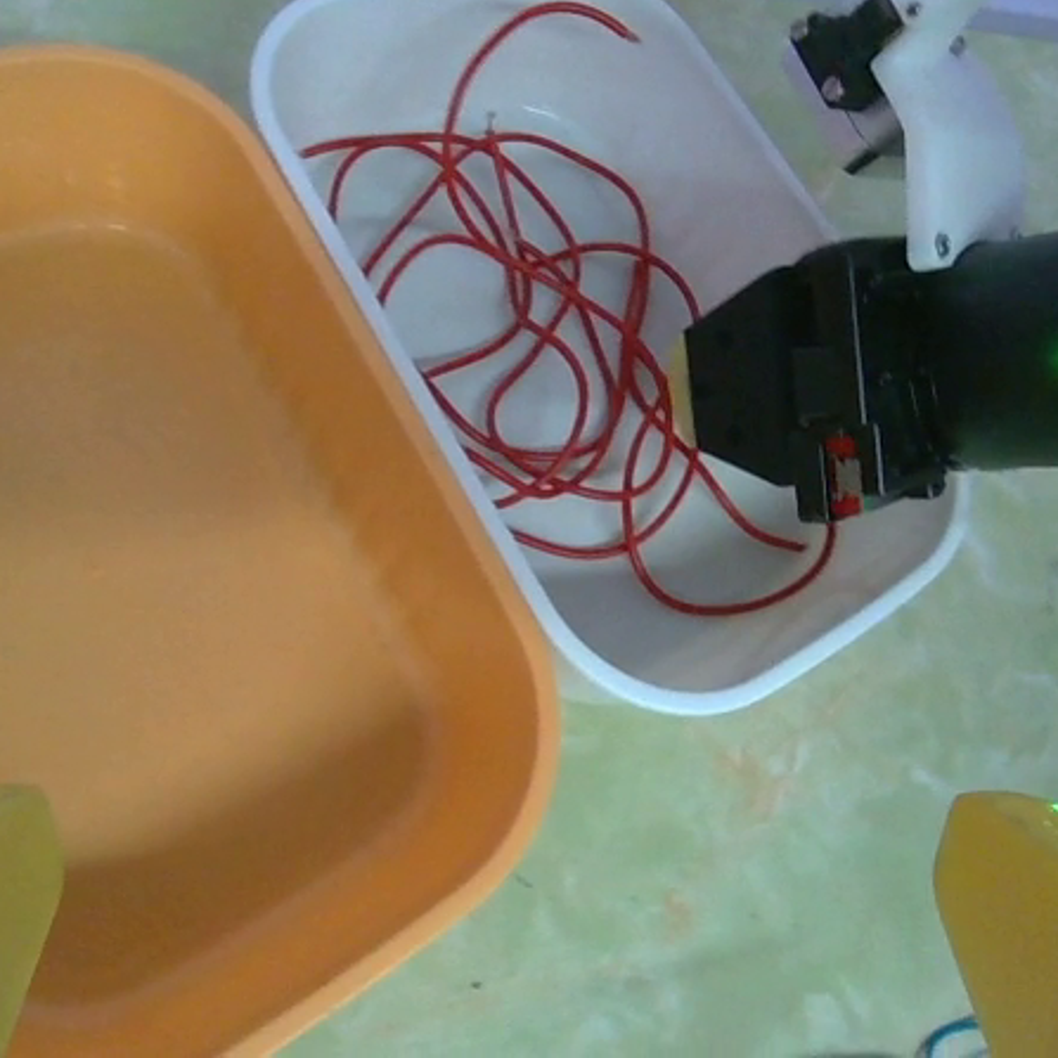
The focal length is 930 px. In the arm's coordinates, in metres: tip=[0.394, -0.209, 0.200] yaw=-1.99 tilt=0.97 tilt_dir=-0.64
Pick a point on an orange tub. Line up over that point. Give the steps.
Orange tub: pixel (84, 514)
Where the gripper would land: (292, 854)
Offset right in the image ≈ -0.069 m
Offset up in the image ≈ 0.088 m
Image right, in the arm's axes = (cos(yaw), sin(yaw)) = (cos(-1.99), sin(-1.99)) = (-0.407, -0.913)
Image up, in the arm's axes = (-sin(yaw), cos(yaw)) = (0.913, -0.407)
Move = offset right * image right + offset up * image up = -0.069 * (-0.407, -0.913) + 0.088 * (0.913, -0.407) = (0.108, 0.027) m
Goal = tip + move = (0.394, -0.209) + (0.108, 0.027) = (0.502, -0.182) m
Distance to move = sqrt(0.108^2 + 0.027^2) = 0.111 m
Lined up before moving (within 0.02 m)? 0.111 >= 0.02, so no
